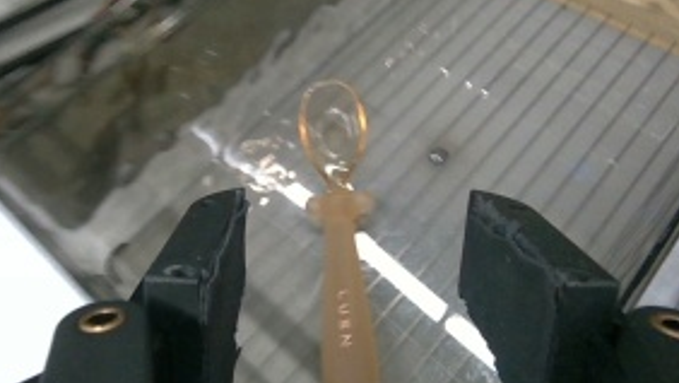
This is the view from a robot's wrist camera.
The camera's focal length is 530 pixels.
Taking the spot at <437, 295> as the reference, how far behind it is the spot at <624, 99> in depth in cm? -> 3.7 centimeters
distance camera the tan plastic spoon near <345, 299>
In cm, please. -> 18.4 centimeters
What depth does the camera see the spot at <612, 227> at in cm? -> 20.5 centimeters
Distance between the tan plastic spoon near <345, 299> and the spot at <196, 68> please
In cm, please. -> 10.5 centimeters
How much distance separates the camera from the spot at <196, 68> in cm? -> 20.1 centimeters
Compute the depth of the spot at <6, 71> in camera coordinates. In cm, please. -> 26.1 centimeters
